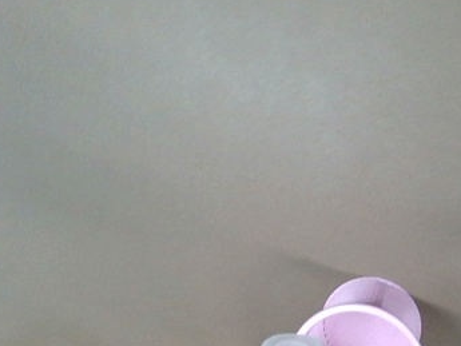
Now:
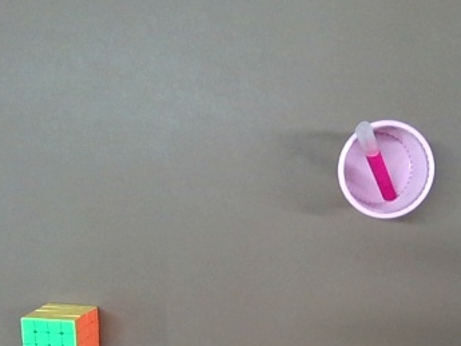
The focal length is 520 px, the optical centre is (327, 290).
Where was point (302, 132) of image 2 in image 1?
[283, 254]
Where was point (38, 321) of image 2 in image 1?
out of view
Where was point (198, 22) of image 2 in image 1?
[180, 85]
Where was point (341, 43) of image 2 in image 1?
[358, 154]
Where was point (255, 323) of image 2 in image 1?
out of view
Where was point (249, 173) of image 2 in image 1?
[207, 285]
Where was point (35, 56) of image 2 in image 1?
out of view
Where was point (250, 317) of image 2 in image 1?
out of view
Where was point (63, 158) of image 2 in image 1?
out of view
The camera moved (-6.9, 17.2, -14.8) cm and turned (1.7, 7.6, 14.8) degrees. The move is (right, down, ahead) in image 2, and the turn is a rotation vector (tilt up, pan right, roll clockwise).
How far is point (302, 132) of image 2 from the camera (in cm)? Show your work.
Same point in image 1: (283, 254)
Lens distortion: small
With the camera's turn undone = (283, 254) rotated by (-1.7, -7.6, -14.8) degrees = (207, 290)
Disparity in y = 290 - 132 = 158 px
Pixels from centre = 290 - 290 = 0 px
Depth = (focal length · move down - pixels from centre · move ahead) / disparity = (520 · 17.2 - 0 · (-14.8)) / 158 = (8944 - 0) / 158 = 8944 / 158 = 56.6 cm
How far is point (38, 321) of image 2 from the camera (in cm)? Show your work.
Same point in image 1: out of view, so can't triangulate
Depth by eye ≈ 55.1 cm
